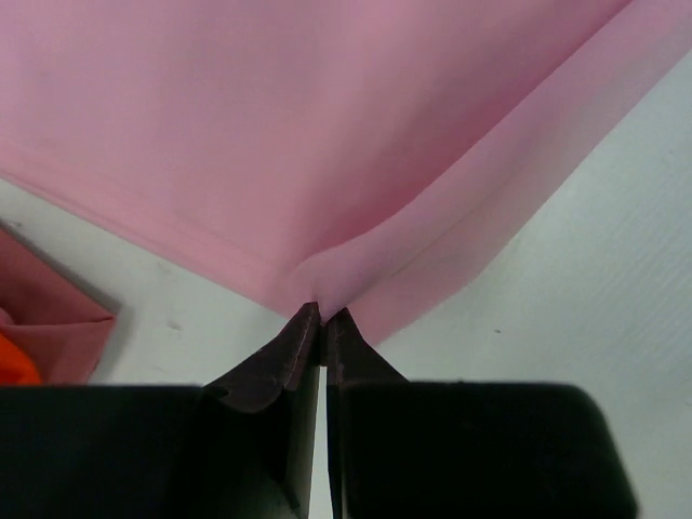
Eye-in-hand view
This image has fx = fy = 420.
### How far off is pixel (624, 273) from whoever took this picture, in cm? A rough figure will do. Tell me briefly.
The depth of pixel (624, 273) is 17 centimeters.

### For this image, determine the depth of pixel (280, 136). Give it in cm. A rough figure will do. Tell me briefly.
Pixel (280, 136) appears at a camera distance of 17 centimeters.

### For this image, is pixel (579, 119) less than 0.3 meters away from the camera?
Yes

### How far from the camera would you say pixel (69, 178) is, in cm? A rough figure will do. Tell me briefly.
Pixel (69, 178) lies at roughly 18 centimeters from the camera.

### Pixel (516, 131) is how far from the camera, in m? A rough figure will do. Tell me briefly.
The range from the camera to pixel (516, 131) is 0.15 meters.

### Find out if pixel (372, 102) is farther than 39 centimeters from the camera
No

